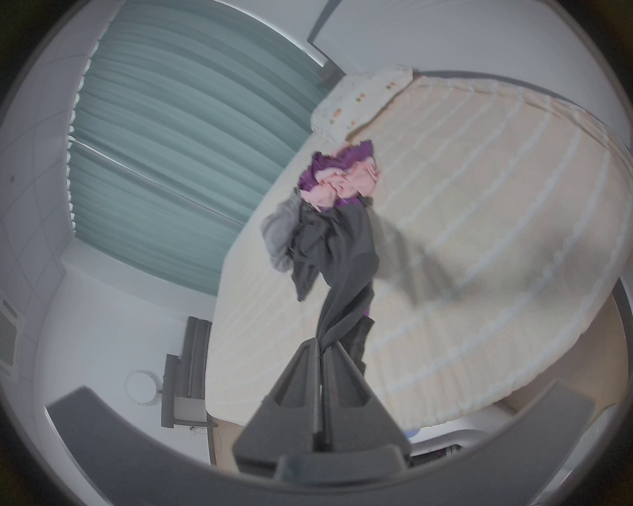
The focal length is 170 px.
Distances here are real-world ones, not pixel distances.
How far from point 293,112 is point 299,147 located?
0.317m

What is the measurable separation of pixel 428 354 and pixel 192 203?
2.087 m

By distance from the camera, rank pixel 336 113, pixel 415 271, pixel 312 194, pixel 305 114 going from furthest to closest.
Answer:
pixel 305 114, pixel 336 113, pixel 312 194, pixel 415 271

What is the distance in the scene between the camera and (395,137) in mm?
411

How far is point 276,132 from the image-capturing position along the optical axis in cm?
127.5

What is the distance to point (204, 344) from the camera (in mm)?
2065

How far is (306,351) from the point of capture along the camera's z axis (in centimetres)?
7.9

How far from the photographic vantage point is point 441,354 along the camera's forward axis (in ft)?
0.609

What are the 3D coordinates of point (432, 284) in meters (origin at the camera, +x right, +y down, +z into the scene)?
(0.184, 0.050, 0.235)

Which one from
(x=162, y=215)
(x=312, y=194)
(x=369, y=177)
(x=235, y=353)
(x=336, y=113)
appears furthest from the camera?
(x=162, y=215)

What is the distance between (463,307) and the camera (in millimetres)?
187

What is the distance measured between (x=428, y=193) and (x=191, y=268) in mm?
2777

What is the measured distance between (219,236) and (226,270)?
0.677 meters

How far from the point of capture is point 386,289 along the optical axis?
0.296 metres

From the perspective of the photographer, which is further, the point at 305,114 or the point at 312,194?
the point at 305,114

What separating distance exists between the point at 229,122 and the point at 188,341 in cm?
277.1

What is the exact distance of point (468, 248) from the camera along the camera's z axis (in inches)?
8.09

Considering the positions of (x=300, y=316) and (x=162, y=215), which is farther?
(x=162, y=215)

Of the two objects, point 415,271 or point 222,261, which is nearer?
point 415,271

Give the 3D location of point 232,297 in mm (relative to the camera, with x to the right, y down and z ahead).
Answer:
(-536, 284, 1002)

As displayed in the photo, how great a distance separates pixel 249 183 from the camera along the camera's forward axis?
1.547 metres

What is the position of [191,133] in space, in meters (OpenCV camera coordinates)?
(-1.076, -1.031, 1.073)

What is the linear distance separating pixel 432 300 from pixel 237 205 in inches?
73.29
